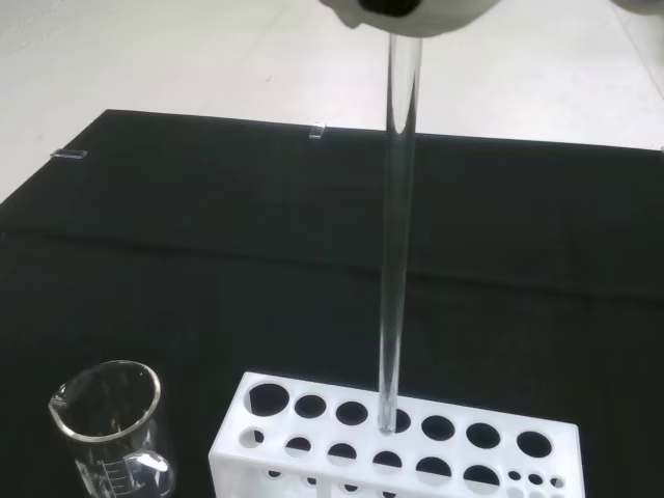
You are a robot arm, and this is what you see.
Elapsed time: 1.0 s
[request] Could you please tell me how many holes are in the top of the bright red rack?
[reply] The rack is actually white rather than red, and it has several round holes in its top.
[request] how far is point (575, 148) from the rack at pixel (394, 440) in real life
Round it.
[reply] ~63 cm
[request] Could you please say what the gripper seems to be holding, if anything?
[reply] The gripper appears to be holding a long, clear glass rod or tube upright.
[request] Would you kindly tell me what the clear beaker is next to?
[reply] The beaker is next to the rack with round holes, on its left side.
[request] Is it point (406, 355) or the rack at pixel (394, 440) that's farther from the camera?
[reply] Point (406, 355)
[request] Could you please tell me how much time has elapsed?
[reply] The elapsed time is 1.0 s.
